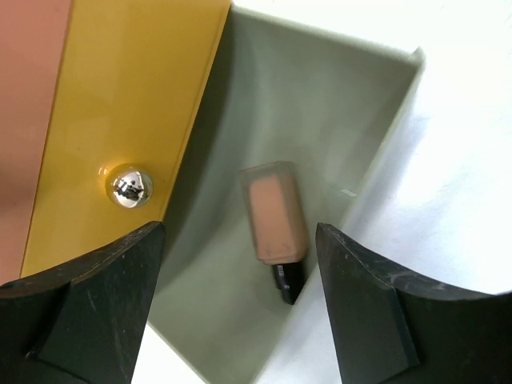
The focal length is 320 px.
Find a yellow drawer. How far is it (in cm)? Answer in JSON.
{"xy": [138, 58], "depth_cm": 13.9}
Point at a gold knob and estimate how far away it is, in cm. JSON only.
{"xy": [129, 186], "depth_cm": 15.4}
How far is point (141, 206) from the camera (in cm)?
16.4
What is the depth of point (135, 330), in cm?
11.8
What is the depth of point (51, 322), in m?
0.07
